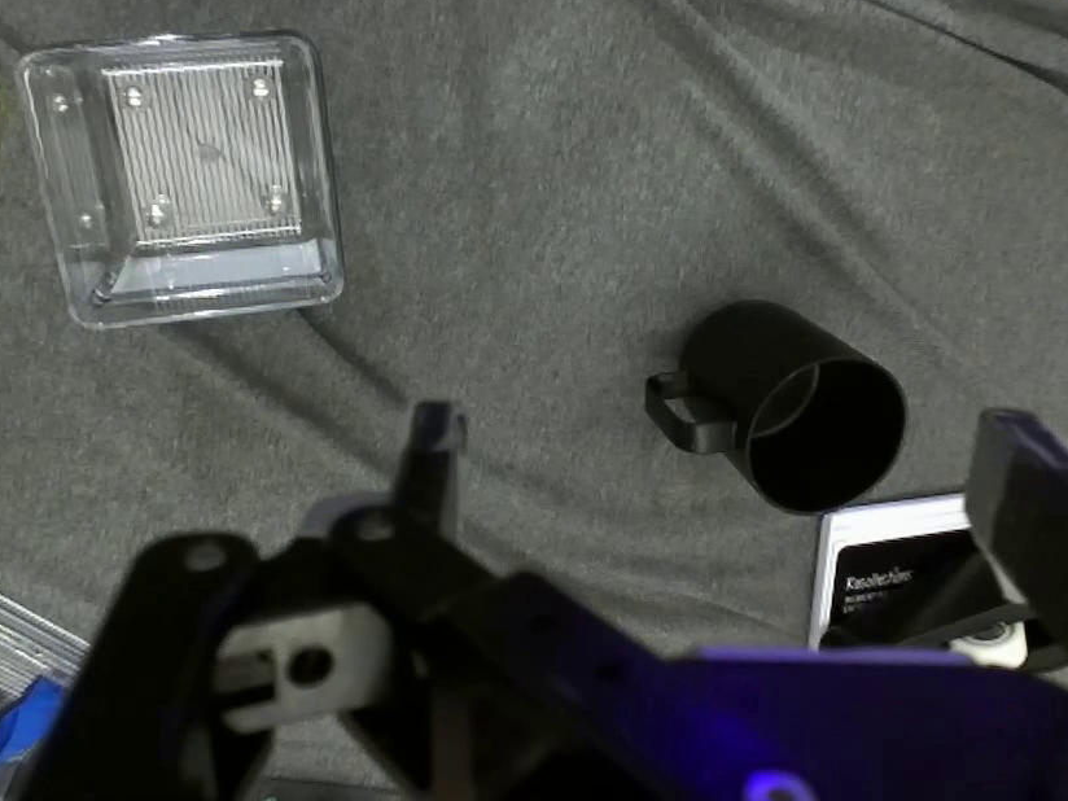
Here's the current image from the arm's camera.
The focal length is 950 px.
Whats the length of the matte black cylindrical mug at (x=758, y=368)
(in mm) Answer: Roughly 126 millimeters.
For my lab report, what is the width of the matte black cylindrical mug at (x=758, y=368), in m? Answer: It's about 0.083 meters across.
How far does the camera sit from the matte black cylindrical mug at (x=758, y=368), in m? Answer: Approximately 0.468 meters.
